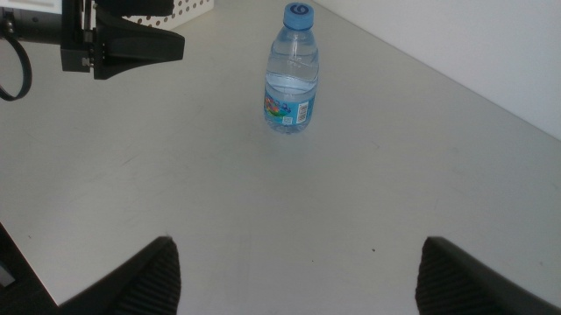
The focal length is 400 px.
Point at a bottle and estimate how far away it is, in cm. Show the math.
Position in the image: (293, 66)
Edge pixels: (267, 66), (318, 69)
Apparent size = √((318 − 267)² + (69 − 66)²) = 51 px
Physical size ≈ 5.9 cm
Depth = focal length × physical size / apparent size = 400 × 5.9 / 51 = 46.3 cm
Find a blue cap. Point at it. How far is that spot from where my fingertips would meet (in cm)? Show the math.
Where the fingertips would meet: at (302, 262), depth ≈ 11.9 cm
Blue cap: at (293, 12), depth ≈ 41.7 cm
Ahead = object depth − fingertip depth = 41.7 − 11.9 = 29.8 cm
Right of the fingertips ≈ 0.7 cm
Down from the fingertips ≈ -18.3 cm
Distance = √(ahead² + right² + down²) = √(29.8² + 0.7² + (-18.3)²) = 35.0 cm
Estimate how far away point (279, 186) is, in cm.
47.5
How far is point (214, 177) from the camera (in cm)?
47.7
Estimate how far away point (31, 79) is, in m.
0.560
